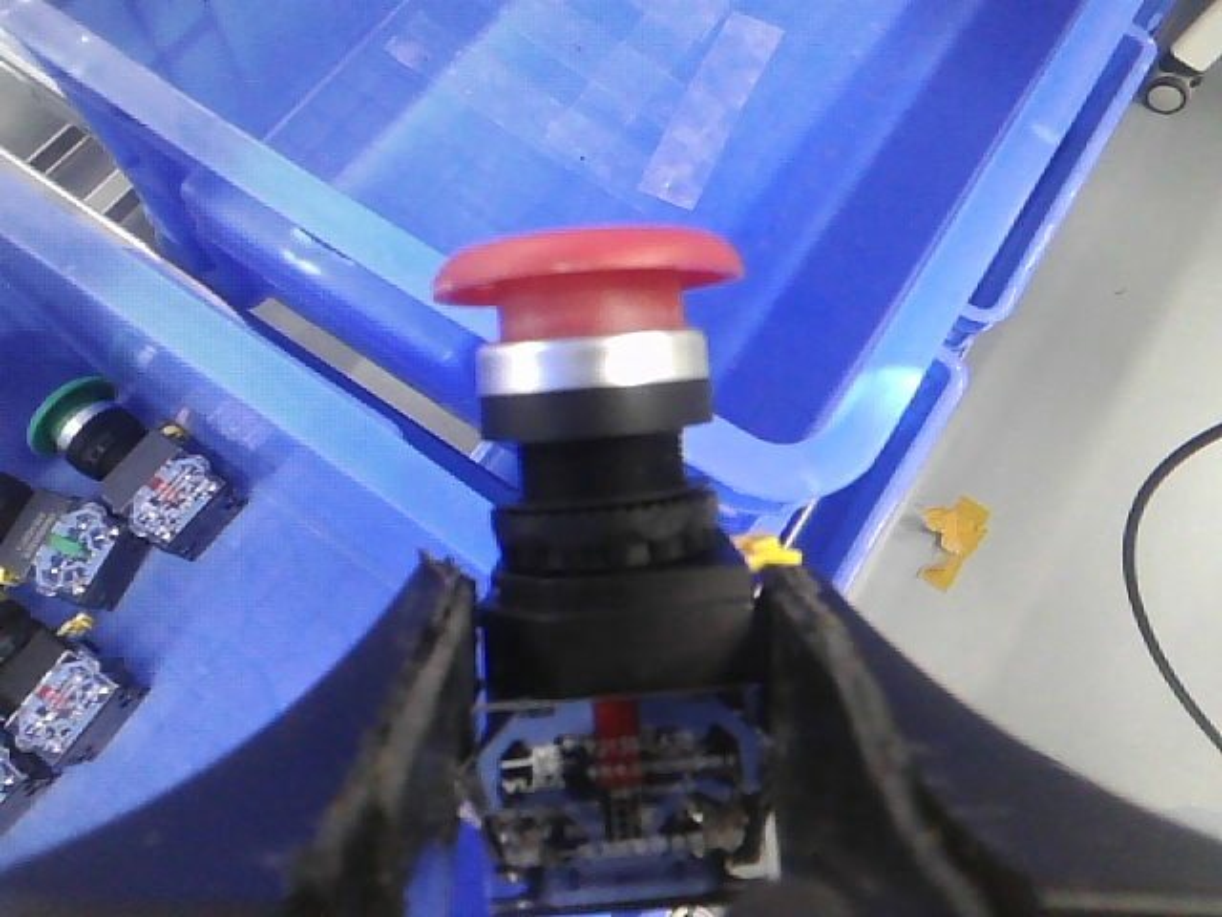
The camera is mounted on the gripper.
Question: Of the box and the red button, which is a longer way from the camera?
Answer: the box

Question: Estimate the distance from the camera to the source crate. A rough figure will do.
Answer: about 0.37 m

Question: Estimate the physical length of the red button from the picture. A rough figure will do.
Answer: about 0.04 m

